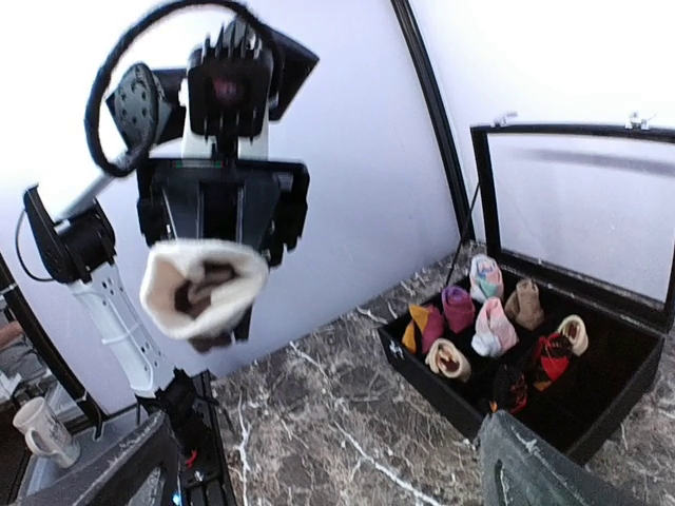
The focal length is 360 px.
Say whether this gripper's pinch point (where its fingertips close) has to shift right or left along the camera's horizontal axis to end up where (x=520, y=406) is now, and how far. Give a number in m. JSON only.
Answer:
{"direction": "right", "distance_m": 0.220}

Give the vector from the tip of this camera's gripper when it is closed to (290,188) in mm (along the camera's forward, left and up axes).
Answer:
(109, 21, 89)

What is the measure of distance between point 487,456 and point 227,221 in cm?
17.0

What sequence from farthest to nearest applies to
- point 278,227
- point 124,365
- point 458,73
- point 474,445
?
1. point 458,73
2. point 124,365
3. point 474,445
4. point 278,227

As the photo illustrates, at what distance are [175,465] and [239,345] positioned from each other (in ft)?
2.252

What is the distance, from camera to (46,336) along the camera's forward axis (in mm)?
575

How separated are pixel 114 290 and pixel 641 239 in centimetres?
81.6

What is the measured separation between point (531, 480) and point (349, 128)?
0.755 meters

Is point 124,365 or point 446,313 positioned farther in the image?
point 446,313

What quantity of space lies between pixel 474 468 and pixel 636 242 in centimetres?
45.9

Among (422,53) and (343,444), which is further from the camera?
(422,53)

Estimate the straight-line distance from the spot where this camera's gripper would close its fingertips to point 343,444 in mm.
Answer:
423

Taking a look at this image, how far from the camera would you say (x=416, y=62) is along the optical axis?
0.760 metres

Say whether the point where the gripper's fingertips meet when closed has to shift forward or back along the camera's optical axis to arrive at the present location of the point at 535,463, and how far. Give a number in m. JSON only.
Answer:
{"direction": "back", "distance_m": 0.030}

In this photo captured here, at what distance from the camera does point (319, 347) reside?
691 mm

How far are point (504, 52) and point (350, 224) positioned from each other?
1.595ft

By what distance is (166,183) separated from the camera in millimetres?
179

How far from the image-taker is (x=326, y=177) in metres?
0.752

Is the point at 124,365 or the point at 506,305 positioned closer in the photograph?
the point at 124,365

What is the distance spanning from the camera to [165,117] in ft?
0.764

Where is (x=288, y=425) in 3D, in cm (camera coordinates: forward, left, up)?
(52.2, 6.2, -27.0)

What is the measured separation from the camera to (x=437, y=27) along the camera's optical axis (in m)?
0.665

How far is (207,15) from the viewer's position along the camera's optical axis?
0.552 meters

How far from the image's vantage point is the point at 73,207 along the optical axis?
33.7 centimetres

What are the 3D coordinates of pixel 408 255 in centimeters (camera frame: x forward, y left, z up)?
(87.2, -19.9, -0.5)

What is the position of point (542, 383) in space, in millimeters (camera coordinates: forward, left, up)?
(370, -263, -159)

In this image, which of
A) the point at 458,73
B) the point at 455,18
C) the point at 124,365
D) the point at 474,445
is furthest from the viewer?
the point at 458,73
